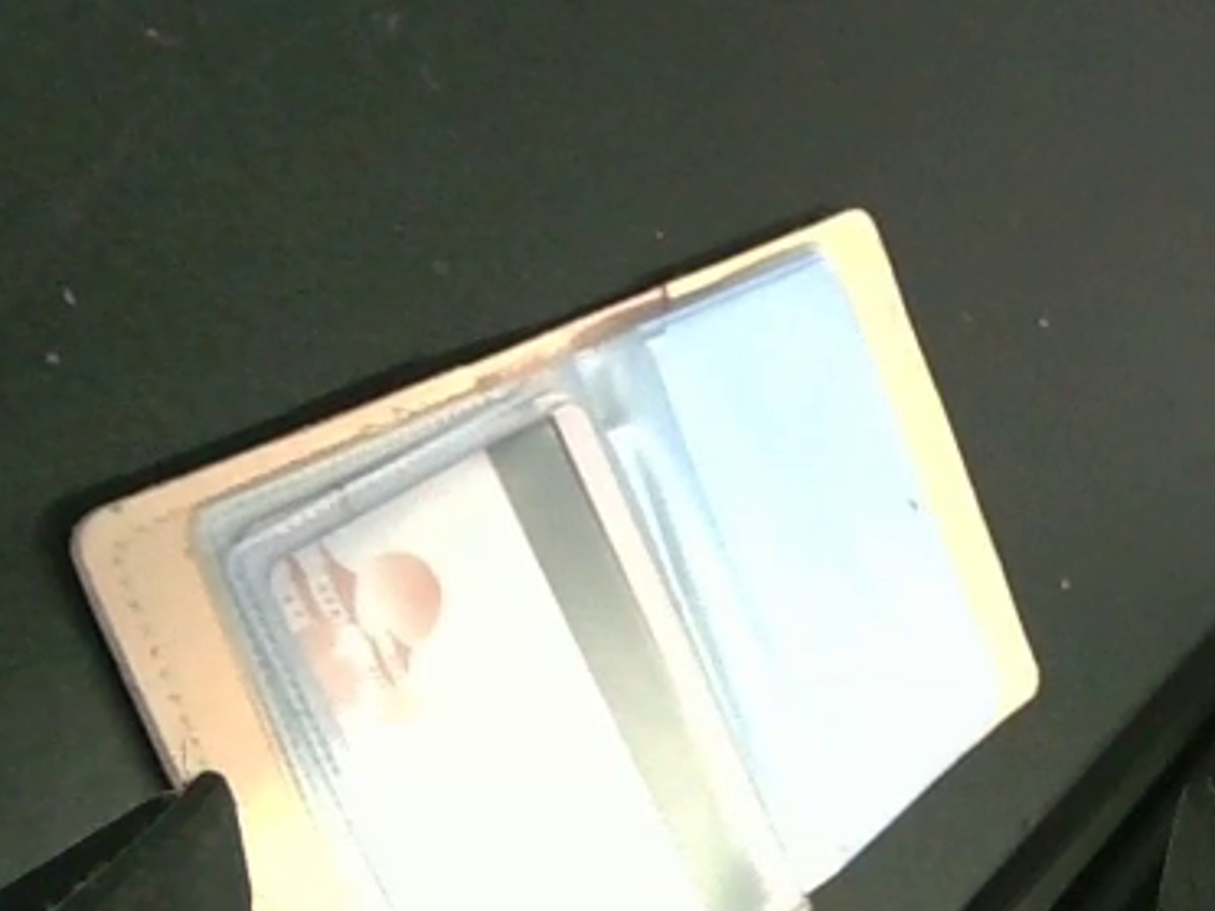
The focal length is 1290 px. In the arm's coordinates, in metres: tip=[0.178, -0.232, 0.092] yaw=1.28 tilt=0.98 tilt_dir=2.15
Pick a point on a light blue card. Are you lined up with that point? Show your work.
Light blue card: at (811, 527)
Where the gripper would land, going straight down: (241, 814)
Error right in the picture ~ 0.097 m
Error up in the picture ~ 0.045 m
Picture right, in the arm's axes = (cos(yaw), sin(yaw)) = (cos(1.28), sin(1.28)) = (0.287, 0.958)
Picture up, in the arm's axes = (-sin(yaw), cos(yaw)) = (-0.958, 0.287)
Move = error right * picture right + error up * picture up = 0.097 * (0.287, 0.958) + 0.045 * (-0.958, 0.287) = (-0.015, 0.106) m
Target = tip + move = (0.178, -0.232) + (-0.015, 0.106) = (0.163, -0.126) m
Length of the move = sqrt((-0.015)**2 + 0.106**2) = 0.107 m
Lined up (within 0.02 m)? 0.107 >= 0.02, so no
